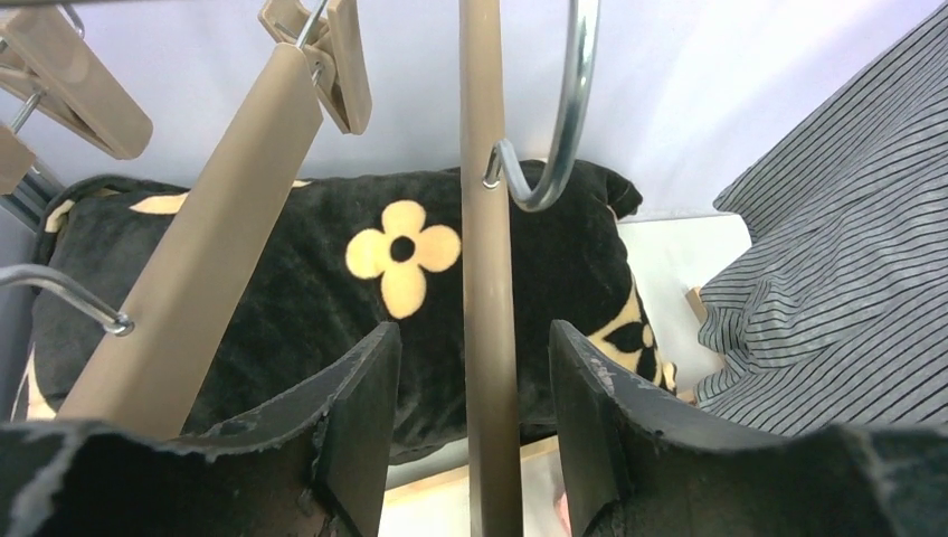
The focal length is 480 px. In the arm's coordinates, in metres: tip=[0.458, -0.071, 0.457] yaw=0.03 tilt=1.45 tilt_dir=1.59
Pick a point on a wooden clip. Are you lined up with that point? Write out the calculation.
Wooden clip: pixel (50, 64)
Spot straight below the gripper: (475, 330)
Offset right in the picture ≈ -0.143 m
Offset up in the picture ≈ 0.079 m
Picture right, in the arm's axes = (cos(yaw), sin(yaw)) = (cos(0.03), sin(0.03)) = (1.000, 0.030)
Picture up, in the arm's axes = (-sin(yaw), cos(yaw)) = (-0.030, 1.000)
Move = offset right × picture right + offset up × picture up = -0.143 × (1.000, 0.030) + 0.079 × (-0.030, 1.000) = (-0.145, 0.075) m
Goal = tip + move = (0.458, -0.071) + (-0.145, 0.075) = (0.313, 0.004) m
Distance to move = √((-0.145)² + 0.075²) = 0.163 m
Lined up (within 0.02 m)? 0.163 ≥ 0.02, so no
